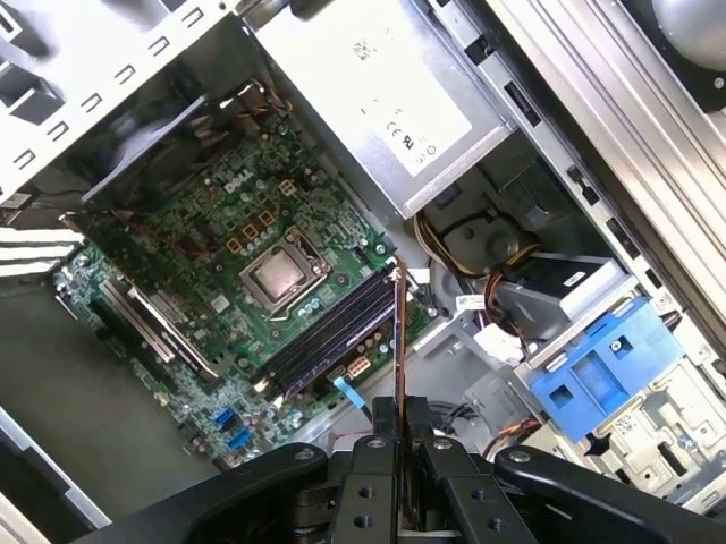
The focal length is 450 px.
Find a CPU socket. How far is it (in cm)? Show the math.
Pixel: (284, 274)
Opposite edges: (255, 298), (313, 247)
Size in pixels = √((313 - 255)² + (298 - 247)²) = 77 px
Actual size ≈ 6.7 cm
Distance from the camera = focal length · actual size / size in pixels = 450 · 6.7 / 77 = 39.2 cm
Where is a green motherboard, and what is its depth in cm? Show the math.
Pixel: (263, 243)
Opposite edges: (129, 366), (349, 196)
Size in pixels = √((349 - 129)² + (366 - 196)²) = 278 px
Actual size ≈ 24.5 cm
Distance from the camera = focal length · actual size / size in pixels = 450 · 24.5 / 278 = 39.7 cm
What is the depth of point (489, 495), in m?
0.089
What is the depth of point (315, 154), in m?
0.388
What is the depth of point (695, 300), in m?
0.244
